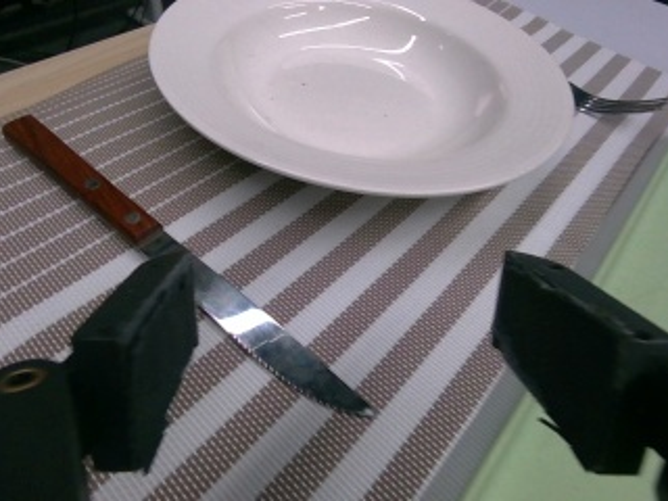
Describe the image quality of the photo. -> The photo is somewhat grainy and soft, with bright reflections on shiny surfaces.
In this picture, how far from the camera is the blade seen at (268, 345)? -> About 161 mm
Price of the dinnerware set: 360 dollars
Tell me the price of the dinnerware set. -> The dinnerware set costs 360 dollars.
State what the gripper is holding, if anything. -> The gripper isn't holding anything; its fingers are open.
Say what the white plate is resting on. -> The white plate is resting on a striped placemat.
